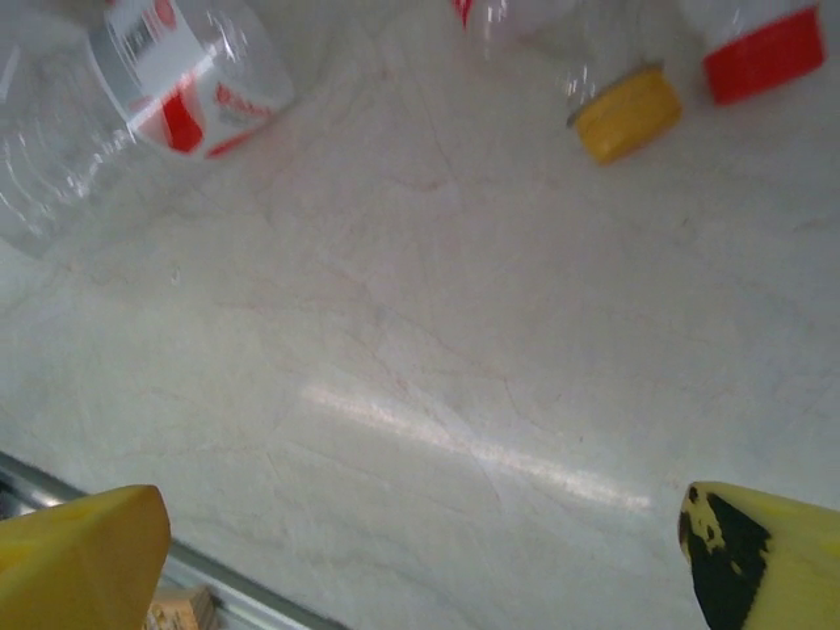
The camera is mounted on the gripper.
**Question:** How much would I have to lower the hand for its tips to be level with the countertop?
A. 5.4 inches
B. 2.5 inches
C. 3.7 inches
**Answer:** A. 5.4 inches

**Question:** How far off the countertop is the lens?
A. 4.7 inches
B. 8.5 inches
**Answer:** B. 8.5 inches

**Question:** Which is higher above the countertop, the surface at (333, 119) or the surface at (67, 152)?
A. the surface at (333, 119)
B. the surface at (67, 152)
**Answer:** B. the surface at (67, 152)

